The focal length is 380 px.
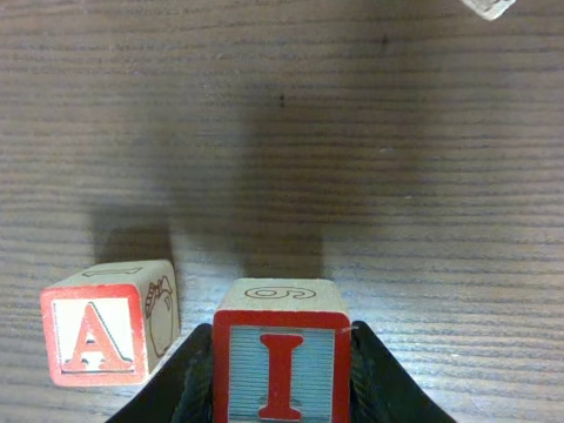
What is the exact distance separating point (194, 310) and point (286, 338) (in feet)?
0.214

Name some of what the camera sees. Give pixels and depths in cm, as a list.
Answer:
- table (458,176): 12.9 cm
- block (96,335): 10.8 cm

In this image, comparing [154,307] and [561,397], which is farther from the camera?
[561,397]

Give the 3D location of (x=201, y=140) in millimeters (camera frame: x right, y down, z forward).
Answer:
(-28, -24, 131)

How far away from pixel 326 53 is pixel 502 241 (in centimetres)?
8.7

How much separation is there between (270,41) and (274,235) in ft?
0.214

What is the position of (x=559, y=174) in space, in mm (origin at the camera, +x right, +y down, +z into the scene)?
(92, -12, 128)

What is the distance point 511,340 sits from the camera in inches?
5.27

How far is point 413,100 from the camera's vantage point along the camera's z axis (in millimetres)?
127

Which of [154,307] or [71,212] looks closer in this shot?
[154,307]

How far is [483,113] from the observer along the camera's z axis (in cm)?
12.7

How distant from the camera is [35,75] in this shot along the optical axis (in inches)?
5.16

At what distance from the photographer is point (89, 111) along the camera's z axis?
0.132 metres

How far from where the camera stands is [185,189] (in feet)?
0.437

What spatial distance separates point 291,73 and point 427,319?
9.7cm

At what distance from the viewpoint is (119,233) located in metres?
0.136

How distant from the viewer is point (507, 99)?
0.413 feet
